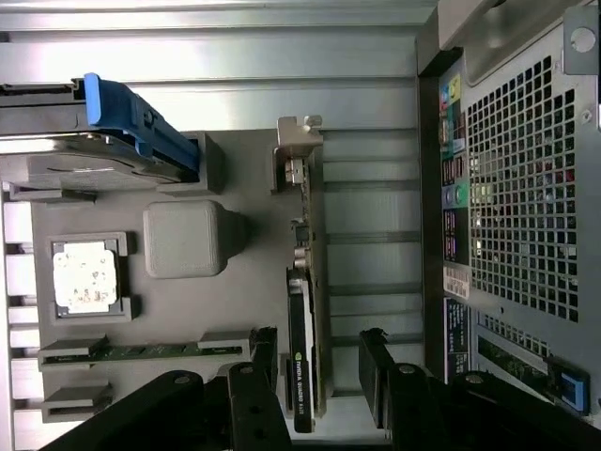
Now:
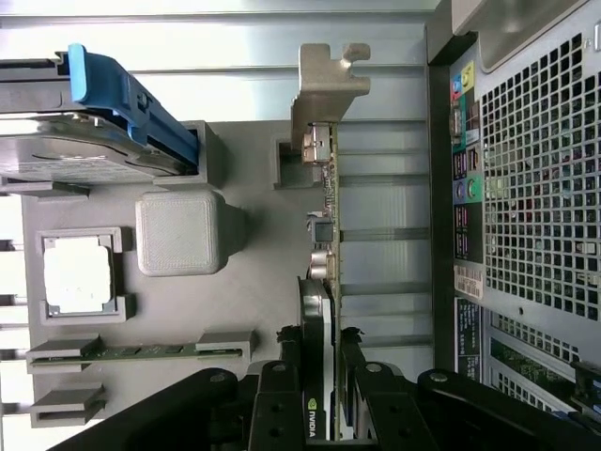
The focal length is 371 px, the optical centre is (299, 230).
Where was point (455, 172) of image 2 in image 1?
[444, 178]
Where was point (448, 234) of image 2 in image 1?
[438, 237]
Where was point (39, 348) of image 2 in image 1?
[49, 347]
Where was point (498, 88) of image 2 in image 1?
[481, 101]
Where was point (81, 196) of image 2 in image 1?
[87, 202]
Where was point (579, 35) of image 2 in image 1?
[549, 57]
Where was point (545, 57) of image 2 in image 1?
[521, 75]
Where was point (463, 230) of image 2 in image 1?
[451, 234]
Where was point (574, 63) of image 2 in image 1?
[545, 82]
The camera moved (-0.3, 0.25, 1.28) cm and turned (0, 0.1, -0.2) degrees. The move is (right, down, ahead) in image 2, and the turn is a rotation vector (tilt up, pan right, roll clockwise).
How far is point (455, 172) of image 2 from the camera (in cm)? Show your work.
Match in image 1: (444, 178)
Lens distortion: small
With the camera's turn undone = (444, 178) rotated by (0, -0.1, 0.2) degrees = (443, 179)
Parallax in x = 443 - 455 = -12 px
Pixels from centre = 443 - 299 = 144 px
Depth = (focal length × move right - pixels from centre × move ahead) / parallax = (371 × (-0.3) - 144 × 1.28) / (-12) = (-111.3 - 184.32) / (-12) = -295.62 / (-12) = 24.6 cm
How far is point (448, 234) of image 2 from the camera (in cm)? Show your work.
Match in image 1: (438, 237)
Lens distortion: small
With the camera's turn undone = (438, 237) rotated by (0, -0.1, 0.2) degrees = (437, 237)
Parallax in x = 437 - 448 = -11 px
Pixels from centre = 437 - 299 = 138 px
Depth = (focal length × move right - pixels from centre × move ahead) / parallax = (371 × (-0.3) - 138 × 1.28) / (-11) = (-111.3 - 176.64) / (-11) = -287.94 / (-11) = 26.2 cm
